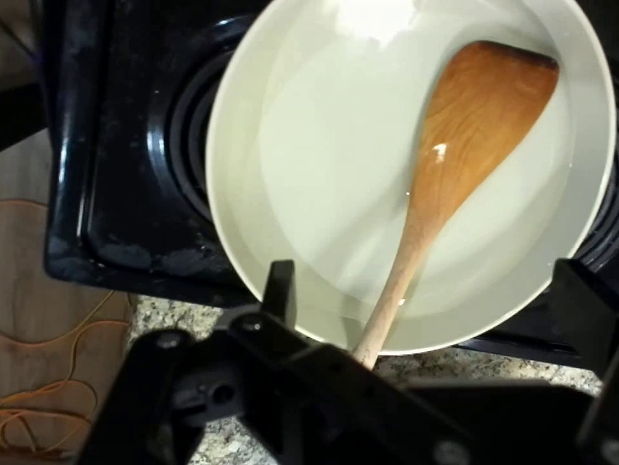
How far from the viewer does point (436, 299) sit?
16.00 inches

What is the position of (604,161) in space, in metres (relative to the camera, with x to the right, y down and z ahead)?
(0.217, -0.053, 0.336)

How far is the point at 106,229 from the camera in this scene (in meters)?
0.378

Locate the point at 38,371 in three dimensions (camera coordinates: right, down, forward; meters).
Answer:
(-0.818, 0.421, 1.484)

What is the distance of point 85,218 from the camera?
0.370m

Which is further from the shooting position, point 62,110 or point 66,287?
point 66,287

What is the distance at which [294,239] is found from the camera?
37.8 centimetres

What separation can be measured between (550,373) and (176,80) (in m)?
0.534

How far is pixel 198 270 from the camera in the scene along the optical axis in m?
0.401

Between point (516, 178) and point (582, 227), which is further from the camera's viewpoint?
point (516, 178)

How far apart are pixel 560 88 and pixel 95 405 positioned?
162.9 centimetres

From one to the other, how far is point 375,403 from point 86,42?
32.8cm

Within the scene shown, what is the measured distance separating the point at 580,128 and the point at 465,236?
0.394 ft

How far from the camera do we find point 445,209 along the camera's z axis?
364mm

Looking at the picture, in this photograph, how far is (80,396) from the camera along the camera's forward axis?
5.028 ft

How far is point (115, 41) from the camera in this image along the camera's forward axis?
32.7 centimetres

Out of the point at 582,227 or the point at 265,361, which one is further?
the point at 582,227

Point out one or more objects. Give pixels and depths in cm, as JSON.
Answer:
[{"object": "brown wooden spatula", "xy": [471, 130], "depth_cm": 34.6}]
